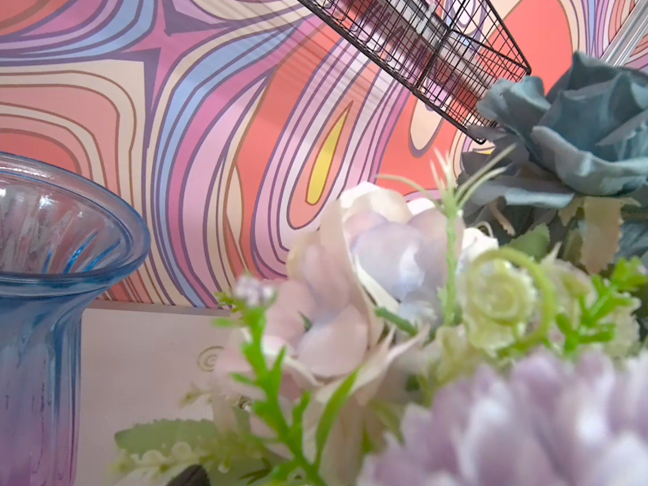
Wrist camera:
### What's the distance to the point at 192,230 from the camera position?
approximately 21.1 inches

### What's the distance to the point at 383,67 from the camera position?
approximately 19.9 inches

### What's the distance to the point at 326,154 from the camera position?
approximately 22.4 inches

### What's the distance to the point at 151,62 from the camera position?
approximately 17.1 inches

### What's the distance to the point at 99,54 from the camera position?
approximately 16.4 inches

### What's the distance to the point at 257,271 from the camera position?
approximately 24.0 inches

